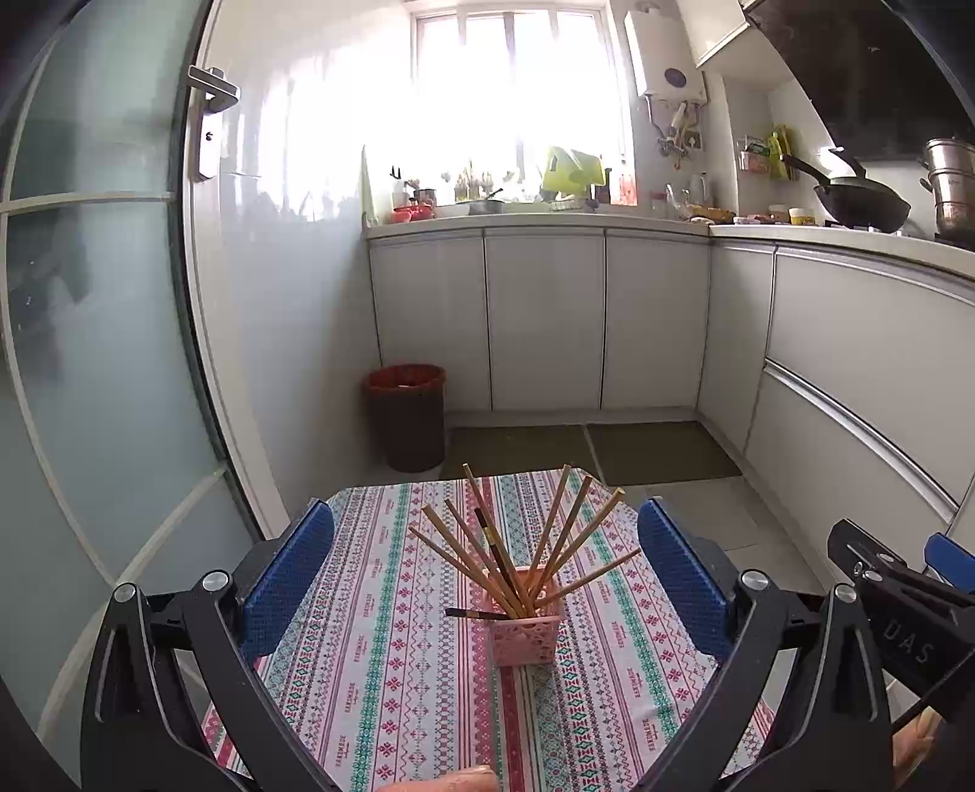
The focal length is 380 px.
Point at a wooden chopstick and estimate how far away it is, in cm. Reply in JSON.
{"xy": [536, 586], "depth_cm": 34.8}
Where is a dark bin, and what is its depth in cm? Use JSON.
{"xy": [404, 397], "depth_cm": 108.6}
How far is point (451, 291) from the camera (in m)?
1.232
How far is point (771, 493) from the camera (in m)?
0.832
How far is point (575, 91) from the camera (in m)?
1.383
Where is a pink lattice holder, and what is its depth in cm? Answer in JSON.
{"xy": [519, 641], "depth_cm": 31.9}
